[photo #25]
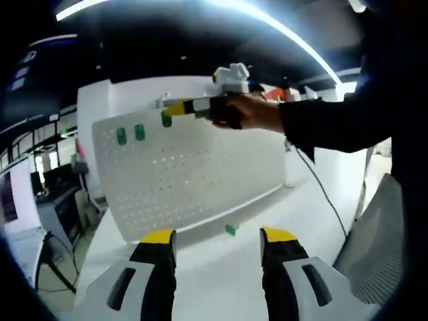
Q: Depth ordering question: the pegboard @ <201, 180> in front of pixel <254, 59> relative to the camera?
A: Yes.
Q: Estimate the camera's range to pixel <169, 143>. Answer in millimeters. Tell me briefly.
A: Approximately 369 mm.
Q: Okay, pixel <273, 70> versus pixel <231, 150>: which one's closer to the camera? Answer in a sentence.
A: Pixel <231, 150> is closest.
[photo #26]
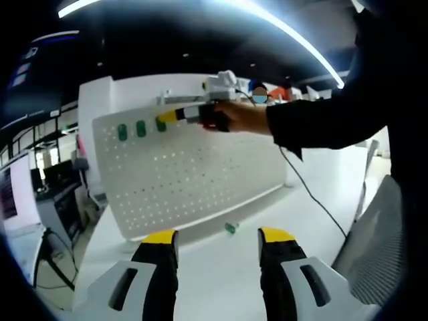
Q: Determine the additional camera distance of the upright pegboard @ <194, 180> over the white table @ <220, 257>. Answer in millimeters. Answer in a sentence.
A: The upright pegboard @ <194, 180> is 139 mm farther back.
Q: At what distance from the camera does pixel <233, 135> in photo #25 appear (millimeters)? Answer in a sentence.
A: Pixel <233, 135> in photo #25 sits about 465 mm away.
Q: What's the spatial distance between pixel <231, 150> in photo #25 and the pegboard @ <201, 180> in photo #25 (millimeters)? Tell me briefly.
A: approx 143 mm
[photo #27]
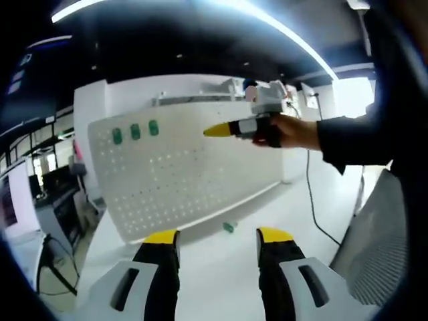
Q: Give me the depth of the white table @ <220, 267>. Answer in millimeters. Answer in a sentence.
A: It's 243 mm away.
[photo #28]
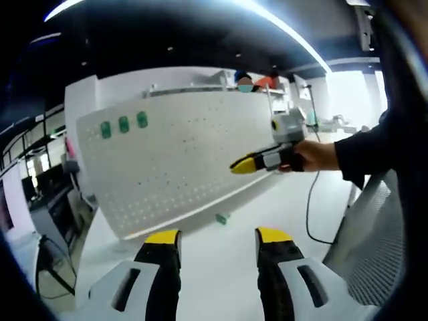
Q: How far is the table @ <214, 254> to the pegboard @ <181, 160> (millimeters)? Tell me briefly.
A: Best guess: 262 mm.
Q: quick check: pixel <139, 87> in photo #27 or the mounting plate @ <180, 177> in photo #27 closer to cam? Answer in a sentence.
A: It looks like the mounting plate @ <180, 177> in photo #27 is nearer.
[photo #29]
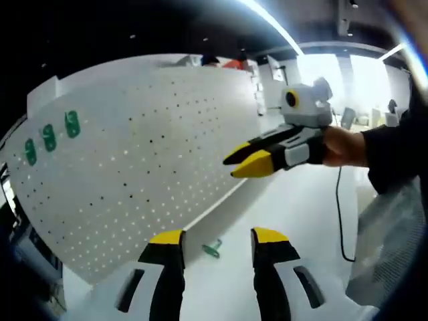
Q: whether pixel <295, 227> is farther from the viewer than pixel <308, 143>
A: Yes.
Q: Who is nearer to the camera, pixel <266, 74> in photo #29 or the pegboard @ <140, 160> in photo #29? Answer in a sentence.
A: It looks like the pegboard @ <140, 160> in photo #29 is nearer.
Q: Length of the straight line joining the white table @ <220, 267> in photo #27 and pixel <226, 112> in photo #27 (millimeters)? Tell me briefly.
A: About 441 mm, straight-line.
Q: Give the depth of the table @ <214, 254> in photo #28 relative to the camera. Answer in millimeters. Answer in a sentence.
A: The table @ <214, 254> in photo #28 sits about 265 mm away.
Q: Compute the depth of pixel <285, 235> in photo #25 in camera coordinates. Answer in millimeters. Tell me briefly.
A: 86 mm or so.
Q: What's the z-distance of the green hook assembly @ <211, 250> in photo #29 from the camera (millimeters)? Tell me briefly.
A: 240 mm from the camera.
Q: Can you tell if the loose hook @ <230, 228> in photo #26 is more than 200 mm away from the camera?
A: Yes.
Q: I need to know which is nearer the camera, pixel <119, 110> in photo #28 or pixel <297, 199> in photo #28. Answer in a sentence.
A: Pixel <119, 110> in photo #28 is closest.
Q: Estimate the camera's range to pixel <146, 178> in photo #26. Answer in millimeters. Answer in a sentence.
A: Its depth is about 346 mm.
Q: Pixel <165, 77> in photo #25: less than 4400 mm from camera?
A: Yes.
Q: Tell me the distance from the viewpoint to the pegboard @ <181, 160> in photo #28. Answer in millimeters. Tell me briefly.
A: Around 398 mm.
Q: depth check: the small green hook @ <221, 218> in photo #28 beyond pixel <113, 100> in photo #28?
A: No.
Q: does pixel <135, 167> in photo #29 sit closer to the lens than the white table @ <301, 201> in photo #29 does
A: Yes.
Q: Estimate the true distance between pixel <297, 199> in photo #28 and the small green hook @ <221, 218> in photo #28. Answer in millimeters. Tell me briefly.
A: 249 mm or so.
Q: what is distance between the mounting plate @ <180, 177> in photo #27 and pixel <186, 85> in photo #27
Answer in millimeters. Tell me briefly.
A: 2876 mm
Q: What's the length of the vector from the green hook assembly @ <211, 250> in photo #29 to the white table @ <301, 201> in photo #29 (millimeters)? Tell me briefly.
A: Best guess: 256 mm.
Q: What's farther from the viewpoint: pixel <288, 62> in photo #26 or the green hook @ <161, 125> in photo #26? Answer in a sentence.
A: That would be pixel <288, 62> in photo #26.
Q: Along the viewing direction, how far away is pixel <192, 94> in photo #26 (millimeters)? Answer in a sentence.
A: It's 2301 mm away.
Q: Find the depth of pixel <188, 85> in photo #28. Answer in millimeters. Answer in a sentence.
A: It's 2255 mm away.
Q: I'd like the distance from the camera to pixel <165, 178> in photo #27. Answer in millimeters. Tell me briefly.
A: Close to 374 mm.
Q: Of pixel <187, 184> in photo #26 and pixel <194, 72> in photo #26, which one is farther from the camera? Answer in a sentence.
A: Pixel <194, 72> in photo #26, it's more distant.
